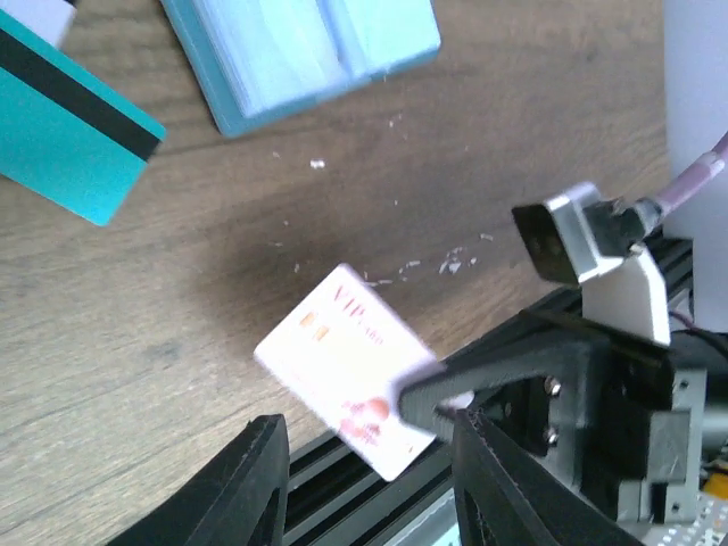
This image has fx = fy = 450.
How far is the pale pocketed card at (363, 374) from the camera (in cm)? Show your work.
Actual size ≈ 5.3 cm
Edges: (321, 418), (408, 328)
Size in pixels = √((408 - 321)² + (418 - 328)²) = 125 px
Distance from the camera = focal length × actual size / size in pixels = 450 × 5.3 / 125 = 19.1 cm
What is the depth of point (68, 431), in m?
0.19
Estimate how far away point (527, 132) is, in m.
0.36
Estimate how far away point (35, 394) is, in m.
0.19
